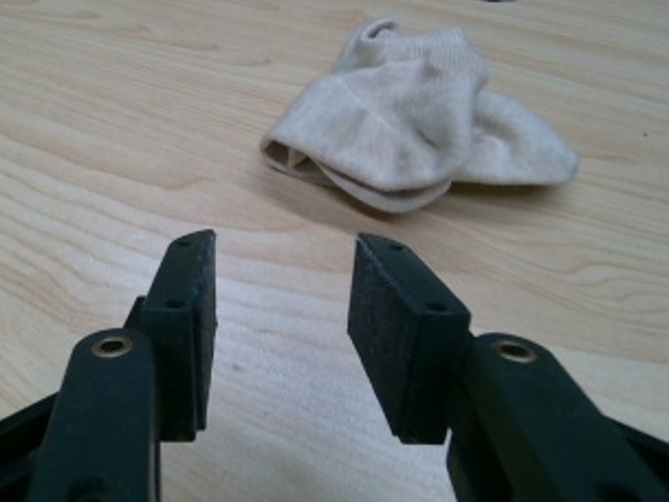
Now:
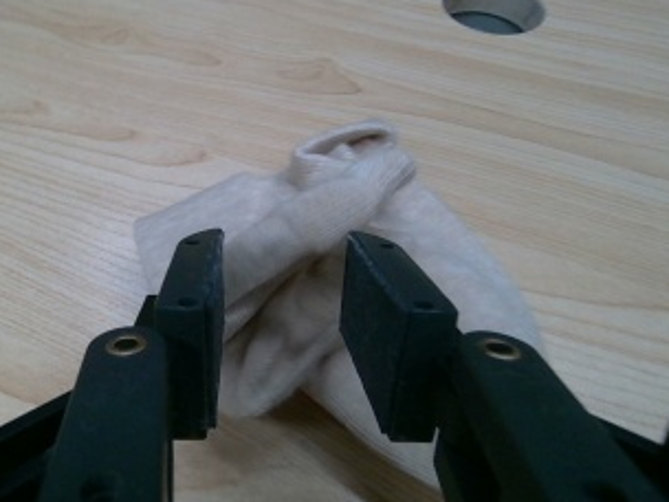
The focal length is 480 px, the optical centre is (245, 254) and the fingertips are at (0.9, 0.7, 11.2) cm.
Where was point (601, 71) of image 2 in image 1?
[566, 27]
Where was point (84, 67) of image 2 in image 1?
[175, 6]
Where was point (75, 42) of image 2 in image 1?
out of view
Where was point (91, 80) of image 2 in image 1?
[181, 14]
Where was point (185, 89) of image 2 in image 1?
[253, 23]
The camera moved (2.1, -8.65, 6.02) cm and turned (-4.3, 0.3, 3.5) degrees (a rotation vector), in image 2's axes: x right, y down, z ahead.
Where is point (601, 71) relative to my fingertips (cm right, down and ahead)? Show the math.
Match in image 1: (566, 27)
Lens distortion: small
Corrected for the turn = (566, 27) rotated by (4.3, -0.3, -3.5) degrees = (559, -38)
Shift in y = -38 - 71 = -109 px
Pixels from centre = -38 - 254 = -292 px
Depth = (focal length * move down - pixels from centre * move ahead) / shift = (480 * (-8.65) - (-292) * 6.02) / (-109) = (-4152 - (-1757.84)) / (-109) = -2394.16 / (-109) = 22.0 cm
Right of the camera: about 16.5 cm
Down from the camera: about -8.5 cm
From the fingertips = (right, down, depth) - fingertips = (16.5, -8.5, 22.0) - (0.9, 0.7, 11.2) = (15.6, -9.2, 10.8) cm
Between the fingers? no
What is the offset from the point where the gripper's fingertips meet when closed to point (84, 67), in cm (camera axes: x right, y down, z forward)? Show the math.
Match in image 1: (175, 6)
Lens distortion: small
Corrected for the turn = (175, 6) rotated by (4.3, -0.3, -3.5) degrees = (153, -37)
Shift in y = -37 - 67 = -104 px
Pixels from centre = -37 - 254 = -291 px
Depth = (focal length * move down - pixels from centre * move ahead) / shift = (480 * (-8.65) - (-291) * 6.02) / (-104) = (-4152 - (-1751.82)) / (-104) = -2400.18 / (-104) = 23.1 cm
Right of the camera = (x - centre x) * depth / focal length = (84 - 245) * 23.1 / 480 = -7.7 cm
Down from the camera = (y - centre y) * depth / focal length = (67 - 254) * 23.1 / 480 = -9.0 cm
From the fingertips = (right, down, depth) - fingertips = (-7.7, -9.0, 23.1) - (0.9, 0.7, 11.2) = (-8.6, -9.7, 11.9) cm
Between the fingers? no
